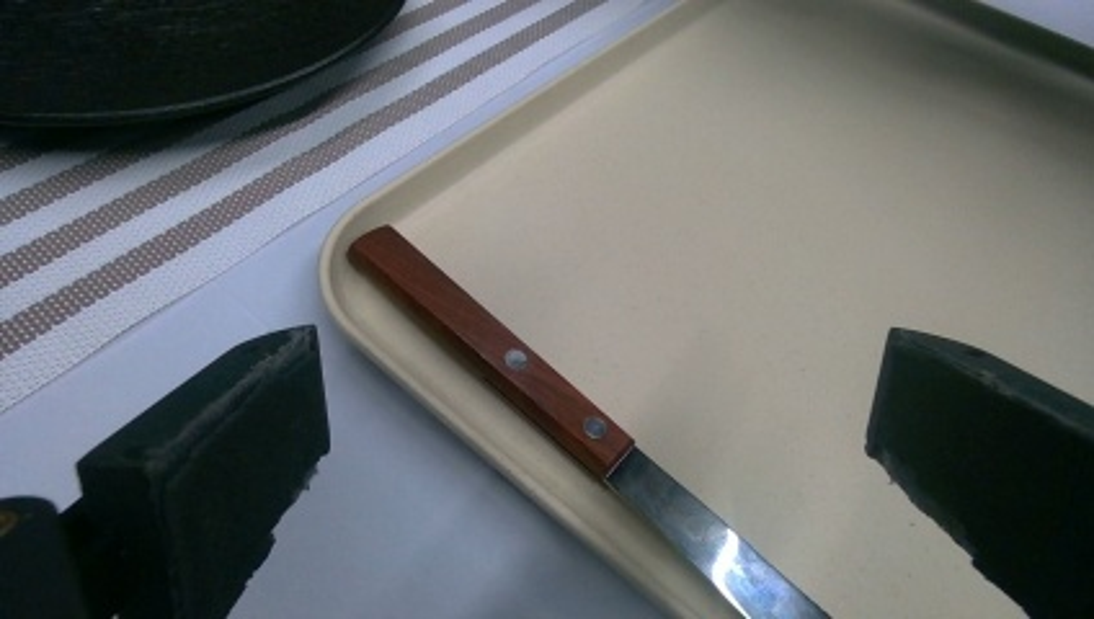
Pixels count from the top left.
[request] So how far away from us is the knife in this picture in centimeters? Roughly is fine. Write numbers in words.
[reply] Fourteen centimetres
